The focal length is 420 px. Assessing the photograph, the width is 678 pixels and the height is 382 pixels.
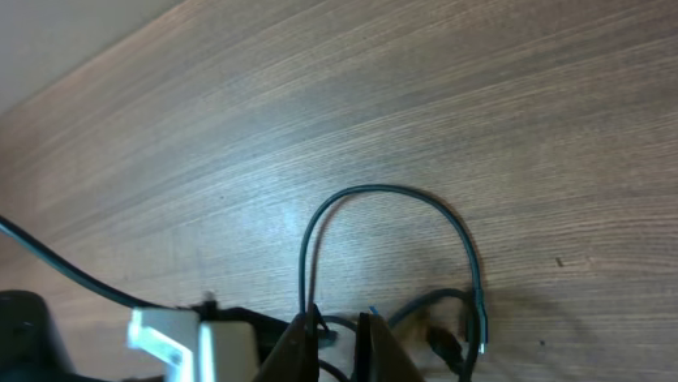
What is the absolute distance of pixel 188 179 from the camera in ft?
1.590

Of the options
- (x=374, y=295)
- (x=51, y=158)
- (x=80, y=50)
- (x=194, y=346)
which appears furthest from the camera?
(x=51, y=158)

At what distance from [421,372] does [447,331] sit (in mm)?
39

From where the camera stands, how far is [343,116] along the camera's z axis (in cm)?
38.7

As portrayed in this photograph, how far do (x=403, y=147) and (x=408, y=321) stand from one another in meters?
0.140

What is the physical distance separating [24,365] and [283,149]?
0.269 meters

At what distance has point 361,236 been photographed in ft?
1.199

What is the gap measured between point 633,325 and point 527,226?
0.281 feet

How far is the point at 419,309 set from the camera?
1.094ft

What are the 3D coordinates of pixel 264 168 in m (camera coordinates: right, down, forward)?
(-0.075, -0.023, 0.428)

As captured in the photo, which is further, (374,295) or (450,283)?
(374,295)

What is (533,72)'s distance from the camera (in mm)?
306

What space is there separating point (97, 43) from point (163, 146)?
21.7cm

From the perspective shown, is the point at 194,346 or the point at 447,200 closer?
the point at 194,346

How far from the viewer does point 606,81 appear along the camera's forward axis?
282 mm

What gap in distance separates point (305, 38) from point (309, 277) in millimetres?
233

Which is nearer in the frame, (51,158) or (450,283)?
(450,283)

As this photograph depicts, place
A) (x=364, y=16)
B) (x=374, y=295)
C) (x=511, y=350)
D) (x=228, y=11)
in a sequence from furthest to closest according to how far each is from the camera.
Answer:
(x=228, y=11) > (x=364, y=16) > (x=374, y=295) > (x=511, y=350)

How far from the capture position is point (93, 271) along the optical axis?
1.841ft

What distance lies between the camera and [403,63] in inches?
14.20

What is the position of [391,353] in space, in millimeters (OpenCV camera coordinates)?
(9, 28, 73)

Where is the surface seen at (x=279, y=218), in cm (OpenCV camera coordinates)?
(-5.7, 2.6, 41.2)

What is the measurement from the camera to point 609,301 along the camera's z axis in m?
0.270
